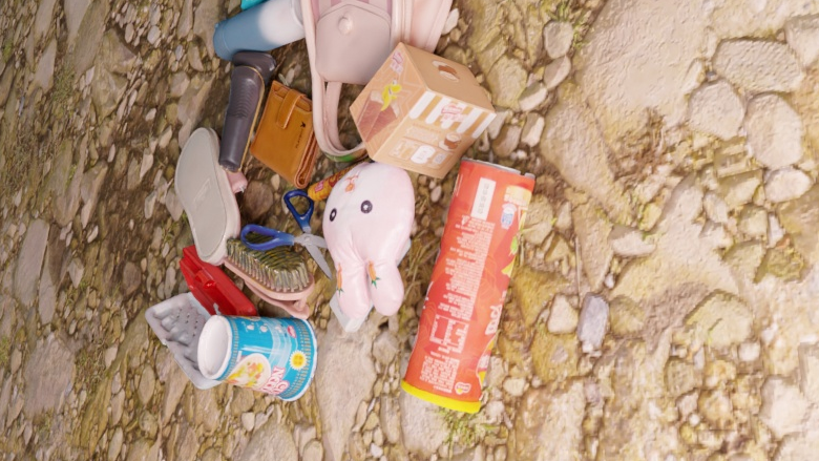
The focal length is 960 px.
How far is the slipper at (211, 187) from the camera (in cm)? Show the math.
Edges: (190, 136), (224, 257)
Actual span parallel to the image plane ≈ 17.1 cm
Span in pixels = √((224 − 190)² + (257 − 136)²) = 126 px
Distance from the camera = focal length × actual span / span in pixels = 960 × 17.1 / 126 = 130.3 cm
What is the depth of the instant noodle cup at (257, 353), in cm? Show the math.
Edges: (197, 356), (317, 356)
Actual span parallel to the image plane ≈ 13.6 cm
Span in pixels = 317 − 197 = 120 px
Distance from the camera = focal length × actual span / span in pixels = 960 × 13.6 / 120 = 108.8 cm
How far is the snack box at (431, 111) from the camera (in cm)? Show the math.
Edges: (458, 63), (381, 162)
Actual span parallel to the image plane ≈ 12.5 cm
Span in pixels = √((458 − 381)² + (162 − 63)²) = 125 px
Distance from the camera = focal length × actual span / span in pixels = 960 × 12.5 / 125 = 96.0 cm
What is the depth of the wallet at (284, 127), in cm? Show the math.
Edges: (304, 93), (276, 173)
Actual span parallel to the image plane ≈ 10.6 cm
Span in pixels = √((304 − 276)² + (173 − 93)²) = 85 px
Distance from the camera = focal length × actual span / span in pixels = 960 × 10.6 / 85 = 119.7 cm
